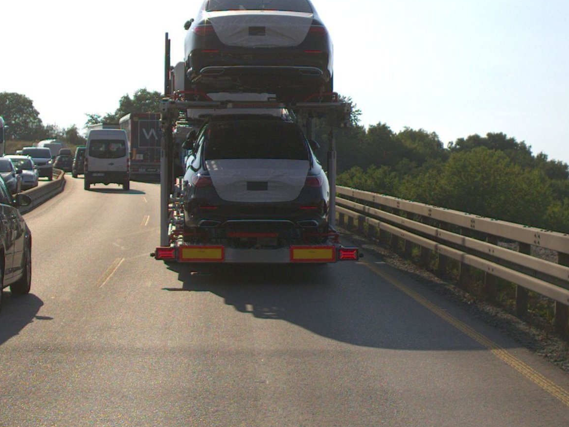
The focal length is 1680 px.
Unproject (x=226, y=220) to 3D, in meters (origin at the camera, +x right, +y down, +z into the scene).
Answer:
(-0.70, 0.09, 20.25)

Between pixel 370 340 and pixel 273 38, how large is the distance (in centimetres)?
640

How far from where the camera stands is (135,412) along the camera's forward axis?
10.4 meters

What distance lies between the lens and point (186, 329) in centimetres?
1554

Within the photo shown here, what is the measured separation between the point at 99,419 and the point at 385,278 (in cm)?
1234

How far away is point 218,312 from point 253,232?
16.0 ft

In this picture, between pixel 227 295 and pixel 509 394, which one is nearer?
pixel 509 394

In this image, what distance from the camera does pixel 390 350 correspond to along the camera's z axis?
1392cm

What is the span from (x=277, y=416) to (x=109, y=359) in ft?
10.5

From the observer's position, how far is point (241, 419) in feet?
33.0

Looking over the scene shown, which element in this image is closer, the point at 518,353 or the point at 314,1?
the point at 518,353

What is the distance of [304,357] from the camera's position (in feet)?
43.9

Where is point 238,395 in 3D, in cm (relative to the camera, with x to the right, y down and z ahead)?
(-31, 121, 1123)

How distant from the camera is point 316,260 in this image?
20496 millimetres

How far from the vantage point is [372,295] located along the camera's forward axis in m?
19.4

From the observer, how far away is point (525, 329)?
15947 millimetres

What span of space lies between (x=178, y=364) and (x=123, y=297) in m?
5.91

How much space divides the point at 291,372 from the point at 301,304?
5991mm

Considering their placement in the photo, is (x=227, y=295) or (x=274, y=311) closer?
(x=274, y=311)

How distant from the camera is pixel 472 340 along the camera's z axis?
14605 millimetres

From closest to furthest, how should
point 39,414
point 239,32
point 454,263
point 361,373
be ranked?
point 39,414 → point 361,373 → point 239,32 → point 454,263

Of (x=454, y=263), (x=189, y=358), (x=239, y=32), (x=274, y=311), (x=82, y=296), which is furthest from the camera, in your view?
(x=454, y=263)

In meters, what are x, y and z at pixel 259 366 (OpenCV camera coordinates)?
(-0.20, 1.16, 12.86)
